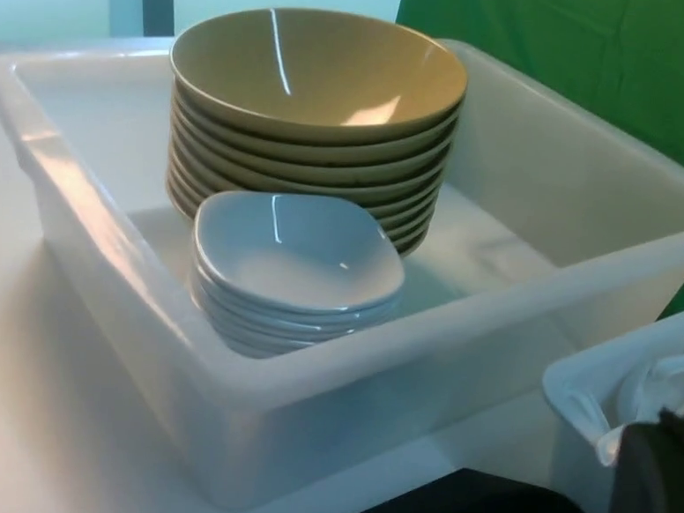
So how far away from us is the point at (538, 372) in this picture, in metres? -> The camera is 0.633 metres from the point at (538, 372).
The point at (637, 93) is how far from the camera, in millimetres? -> That's 763 millimetres.
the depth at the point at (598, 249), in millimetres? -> The depth is 771 millimetres.
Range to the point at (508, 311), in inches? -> The depth is 19.6 inches.
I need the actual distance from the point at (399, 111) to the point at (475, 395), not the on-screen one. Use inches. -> ~9.1 inches
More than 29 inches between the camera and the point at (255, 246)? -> no
